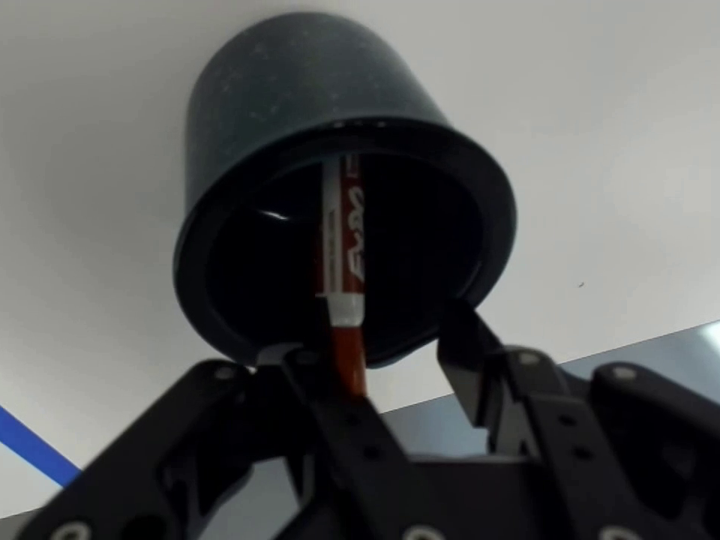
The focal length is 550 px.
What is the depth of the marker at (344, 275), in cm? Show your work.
Real size: about 1.4 cm
Edges: (320, 276), (363, 275)
Size in the image = sqrt((363 - 320)^2 + (276 - 275)^2) = 43 px
Distance from the camera = focal length * real size / size in the image = 550 * 1.4 / 43 = 17.9 cm
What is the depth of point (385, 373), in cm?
35.9
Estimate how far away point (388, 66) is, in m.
0.167
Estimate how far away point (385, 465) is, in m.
0.085
